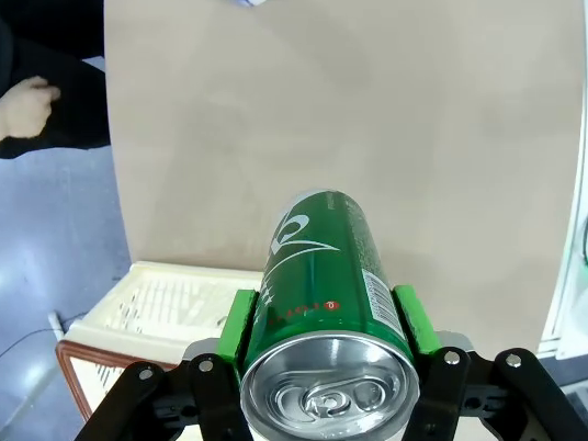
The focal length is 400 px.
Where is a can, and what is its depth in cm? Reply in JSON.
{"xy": [331, 376], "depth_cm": 10.1}
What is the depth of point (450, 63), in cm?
41.4
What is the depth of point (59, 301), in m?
1.586
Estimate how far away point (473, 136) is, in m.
0.438
